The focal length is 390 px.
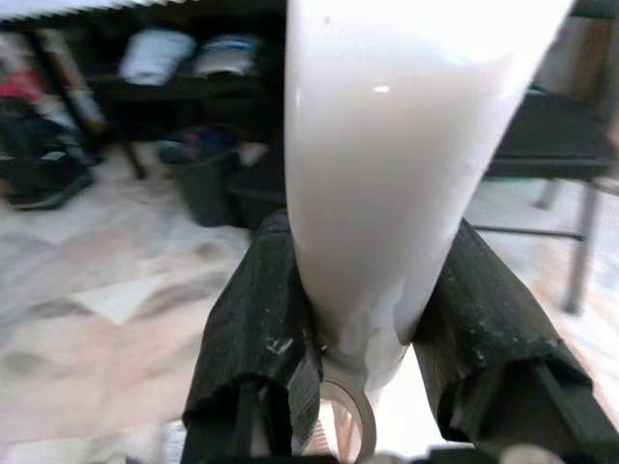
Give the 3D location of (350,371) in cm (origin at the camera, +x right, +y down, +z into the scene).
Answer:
(0.8, 2.8, 7.9)

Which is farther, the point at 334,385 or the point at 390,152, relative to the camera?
the point at 334,385

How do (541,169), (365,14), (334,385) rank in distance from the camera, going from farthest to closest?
(541,169) > (334,385) > (365,14)

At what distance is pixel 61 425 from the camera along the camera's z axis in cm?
85.5

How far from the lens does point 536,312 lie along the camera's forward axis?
6.5 centimetres

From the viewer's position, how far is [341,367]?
7.8 cm

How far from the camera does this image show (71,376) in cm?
93.5

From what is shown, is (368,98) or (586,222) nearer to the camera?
(368,98)

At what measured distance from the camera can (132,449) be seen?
2.637 feet

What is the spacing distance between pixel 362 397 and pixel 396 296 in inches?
1.33

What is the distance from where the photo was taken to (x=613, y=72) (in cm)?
82.1

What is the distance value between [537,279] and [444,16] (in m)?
1.066

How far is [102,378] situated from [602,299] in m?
1.183

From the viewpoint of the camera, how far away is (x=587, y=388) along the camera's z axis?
0.219 feet

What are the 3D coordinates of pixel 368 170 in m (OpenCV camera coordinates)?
(0.009, -0.010, 0.062)

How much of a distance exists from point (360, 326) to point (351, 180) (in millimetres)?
24

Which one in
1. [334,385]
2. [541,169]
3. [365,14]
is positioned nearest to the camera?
[365,14]

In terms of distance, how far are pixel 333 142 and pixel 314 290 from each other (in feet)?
0.077

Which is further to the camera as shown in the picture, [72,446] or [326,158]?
[72,446]

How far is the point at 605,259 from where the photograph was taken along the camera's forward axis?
0.968 metres

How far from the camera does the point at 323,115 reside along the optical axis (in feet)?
0.201

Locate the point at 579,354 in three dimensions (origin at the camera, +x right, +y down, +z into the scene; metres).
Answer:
(0.567, 0.257, 0.816)

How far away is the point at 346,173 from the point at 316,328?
0.026 metres
